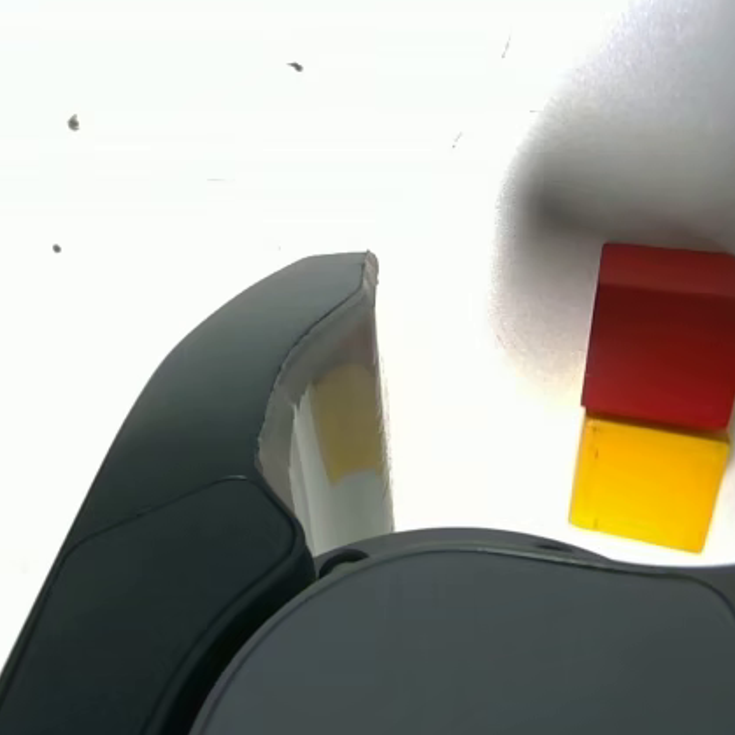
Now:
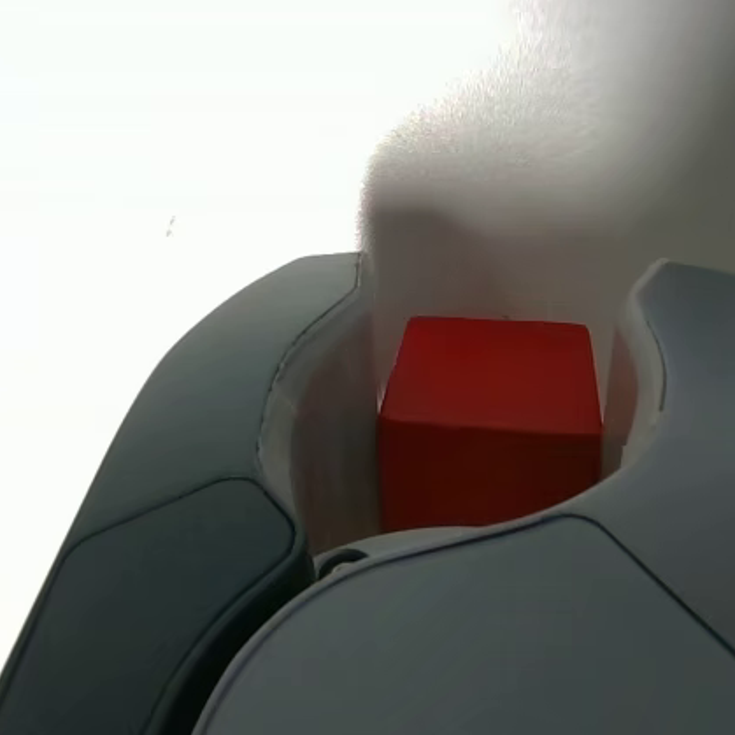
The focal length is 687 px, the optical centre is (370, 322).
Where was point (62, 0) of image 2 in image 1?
out of view
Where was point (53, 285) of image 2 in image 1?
[349, 181]
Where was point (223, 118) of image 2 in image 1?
[522, 58]
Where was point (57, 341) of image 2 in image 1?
[339, 228]
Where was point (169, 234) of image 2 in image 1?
[455, 146]
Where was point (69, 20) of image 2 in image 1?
out of view
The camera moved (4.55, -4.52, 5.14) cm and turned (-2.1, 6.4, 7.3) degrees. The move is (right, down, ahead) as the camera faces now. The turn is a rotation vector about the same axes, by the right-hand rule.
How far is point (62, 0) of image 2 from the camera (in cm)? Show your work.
Same point in image 1: out of view, so can't triangulate
Depth by eye ≈ 15.2 cm
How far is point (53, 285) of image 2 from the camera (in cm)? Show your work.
Same point in image 1: (349, 181)
Lens distortion: small
Corrected for the turn = (349, 181) rotated by (2.1, -6.4, -7.3) degrees = (251, 162)
Shift in x = 251 - 53 = 198 px
Pixels from centre = 251 - 370 = -119 px
Depth = (focal length × move right - pixels from centre × move ahead) / shift = (687 × 4.55 - (-119) × 5.14) / 198 = (3125.85 - (-611.66)) / 198 = 3737.51 / 198 = 18.9 cm
